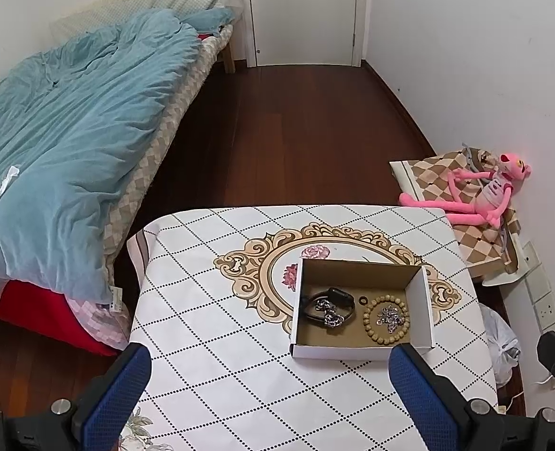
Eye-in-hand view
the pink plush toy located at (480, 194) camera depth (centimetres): 77.9
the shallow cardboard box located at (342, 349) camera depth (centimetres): 31.3
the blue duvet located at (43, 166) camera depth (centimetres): 42.1
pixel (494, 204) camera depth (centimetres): 70.8
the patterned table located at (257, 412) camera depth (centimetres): 32.3
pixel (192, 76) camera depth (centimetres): 105.6
